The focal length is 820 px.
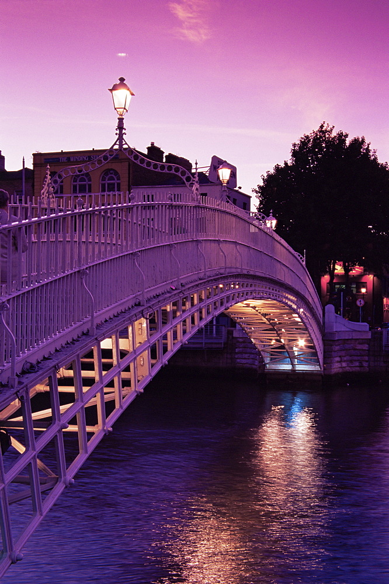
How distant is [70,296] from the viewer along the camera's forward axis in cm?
957

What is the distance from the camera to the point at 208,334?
3919cm

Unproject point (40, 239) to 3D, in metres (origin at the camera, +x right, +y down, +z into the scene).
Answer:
(-1.61, -0.55, 8.62)

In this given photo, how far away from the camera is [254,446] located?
24109 millimetres

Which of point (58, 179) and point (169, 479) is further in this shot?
point (169, 479)

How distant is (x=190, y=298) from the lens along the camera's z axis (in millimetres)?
15617

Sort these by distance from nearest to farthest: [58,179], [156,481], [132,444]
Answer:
[58,179] → [156,481] → [132,444]

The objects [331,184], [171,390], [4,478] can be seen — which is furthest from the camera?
[331,184]

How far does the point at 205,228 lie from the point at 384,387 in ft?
70.3

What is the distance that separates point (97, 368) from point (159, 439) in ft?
44.7

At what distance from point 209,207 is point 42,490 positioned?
9.47m

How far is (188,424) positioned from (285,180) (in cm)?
2997

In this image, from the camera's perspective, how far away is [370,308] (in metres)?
64.6

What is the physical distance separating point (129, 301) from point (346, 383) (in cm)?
2747

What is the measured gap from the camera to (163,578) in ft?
40.9

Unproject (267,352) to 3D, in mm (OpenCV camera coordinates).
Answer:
(3299, 2742, 37312)

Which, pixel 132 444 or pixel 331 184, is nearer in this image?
pixel 132 444

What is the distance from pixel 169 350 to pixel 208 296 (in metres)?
5.59

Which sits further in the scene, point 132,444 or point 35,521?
point 132,444

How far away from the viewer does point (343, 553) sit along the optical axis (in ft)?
47.0

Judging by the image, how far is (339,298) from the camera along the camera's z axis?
200 feet

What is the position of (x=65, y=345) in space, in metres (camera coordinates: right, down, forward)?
(-1.47, 0.61, 9.36)

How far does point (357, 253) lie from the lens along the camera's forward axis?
51.1m
